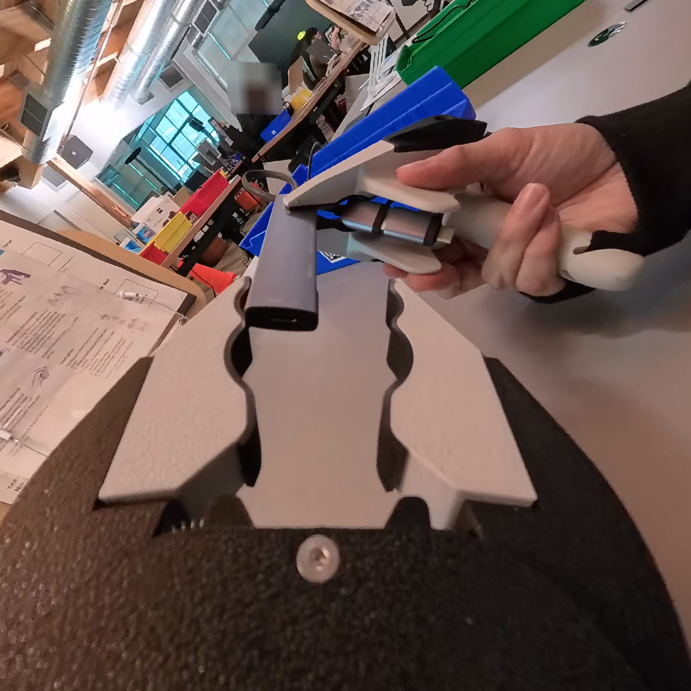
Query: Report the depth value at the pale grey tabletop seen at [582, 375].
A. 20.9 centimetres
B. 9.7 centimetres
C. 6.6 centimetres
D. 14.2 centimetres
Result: A
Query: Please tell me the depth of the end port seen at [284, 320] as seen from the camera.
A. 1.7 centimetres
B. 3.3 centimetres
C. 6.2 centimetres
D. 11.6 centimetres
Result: D
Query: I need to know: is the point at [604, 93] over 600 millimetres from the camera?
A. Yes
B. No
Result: B
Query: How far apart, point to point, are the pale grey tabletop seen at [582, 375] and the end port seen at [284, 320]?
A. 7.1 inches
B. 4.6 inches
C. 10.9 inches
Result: A
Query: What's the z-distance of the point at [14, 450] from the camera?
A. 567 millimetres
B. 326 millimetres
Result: B
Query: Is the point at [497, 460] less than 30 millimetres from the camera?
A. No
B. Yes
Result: A
